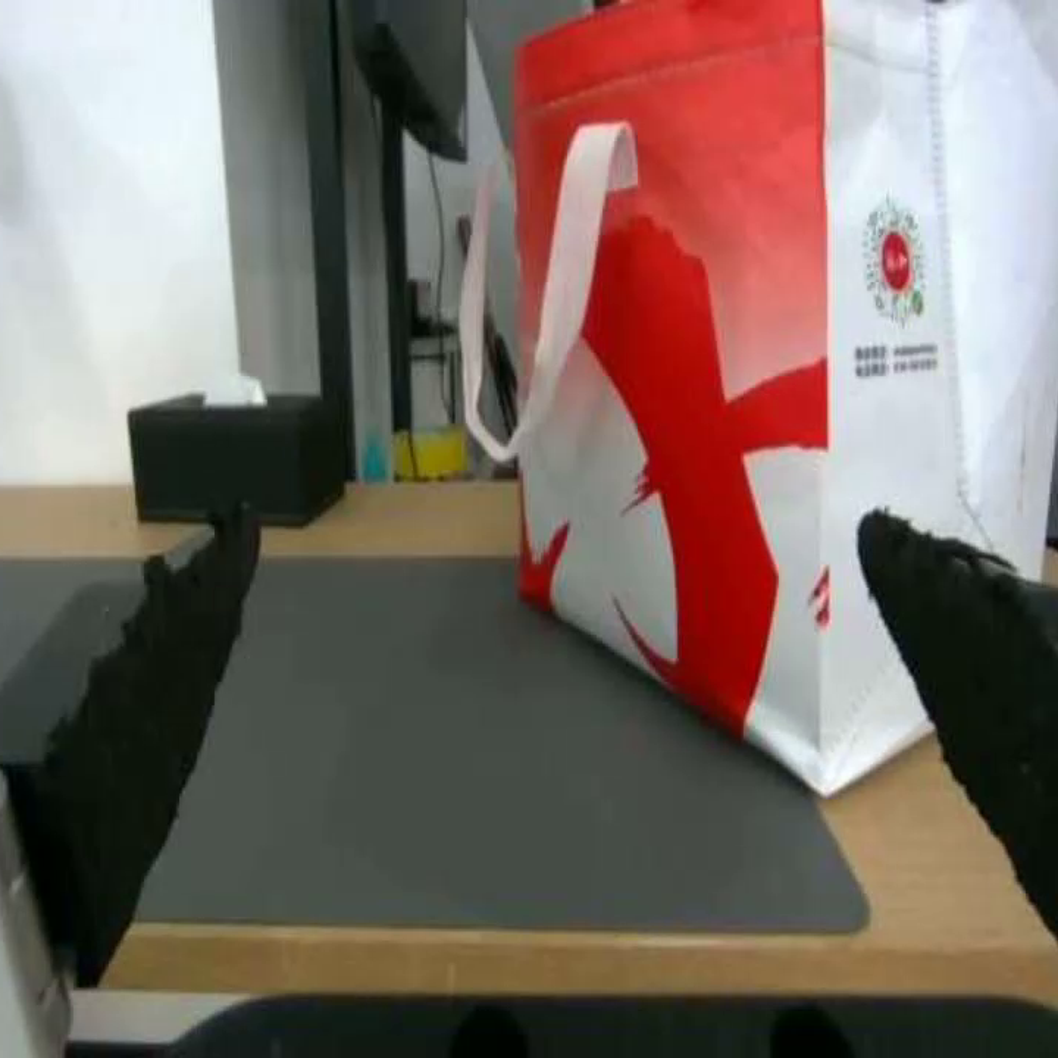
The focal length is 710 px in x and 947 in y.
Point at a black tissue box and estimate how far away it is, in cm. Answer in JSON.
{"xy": [204, 457], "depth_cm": 75.5}
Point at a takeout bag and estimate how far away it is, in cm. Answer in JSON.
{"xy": [798, 207], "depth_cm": 32.1}
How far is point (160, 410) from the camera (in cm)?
75.8
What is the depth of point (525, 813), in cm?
35.9
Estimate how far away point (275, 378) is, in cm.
102.9
